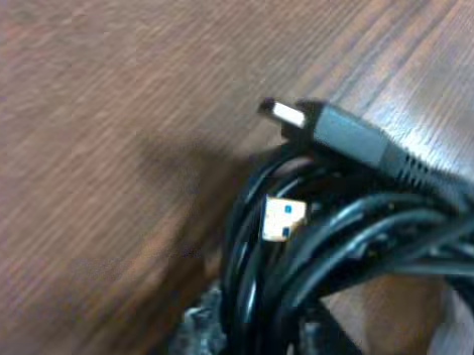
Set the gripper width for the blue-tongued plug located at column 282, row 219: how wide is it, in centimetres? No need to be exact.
1cm
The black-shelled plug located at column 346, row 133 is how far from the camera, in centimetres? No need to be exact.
8cm
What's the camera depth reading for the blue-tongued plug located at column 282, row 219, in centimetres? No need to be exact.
9cm
